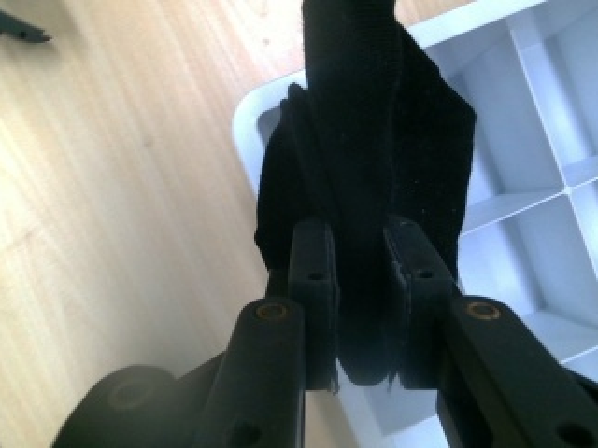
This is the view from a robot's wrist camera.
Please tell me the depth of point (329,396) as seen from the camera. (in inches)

9.3 inches.

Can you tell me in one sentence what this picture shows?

A dark gripper holds a piece of black fabric over the edge of a pale divided tray on a light wooden surface.

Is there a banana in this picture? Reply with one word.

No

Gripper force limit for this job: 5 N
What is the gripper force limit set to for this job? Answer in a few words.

5 N

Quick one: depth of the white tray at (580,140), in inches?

8.8 inches.

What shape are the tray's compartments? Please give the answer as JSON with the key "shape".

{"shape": "rectangular"}

